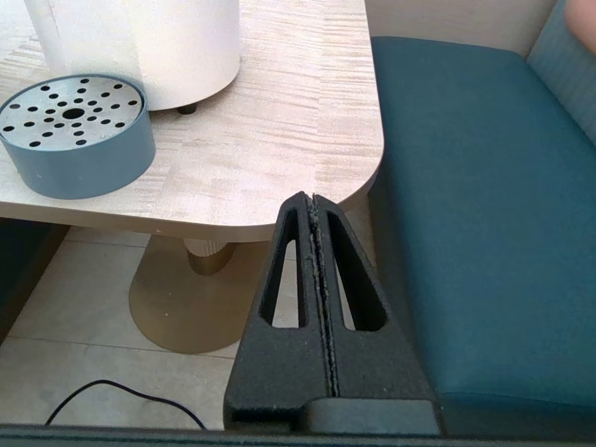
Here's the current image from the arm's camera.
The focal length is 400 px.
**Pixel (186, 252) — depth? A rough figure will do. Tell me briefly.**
The camera is separated from pixel (186, 252) by 119 cm.

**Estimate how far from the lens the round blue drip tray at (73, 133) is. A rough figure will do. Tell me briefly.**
The round blue drip tray at (73, 133) appears at a camera distance of 30 cm.

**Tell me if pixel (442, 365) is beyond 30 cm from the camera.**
yes

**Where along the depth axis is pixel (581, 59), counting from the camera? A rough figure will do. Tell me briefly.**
The distance from the camera to pixel (581, 59) is 116 cm.

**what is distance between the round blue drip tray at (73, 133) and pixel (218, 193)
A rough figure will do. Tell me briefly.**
The round blue drip tray at (73, 133) and pixel (218, 193) sit about 12 cm from each other.

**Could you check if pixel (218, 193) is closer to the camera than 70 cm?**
yes

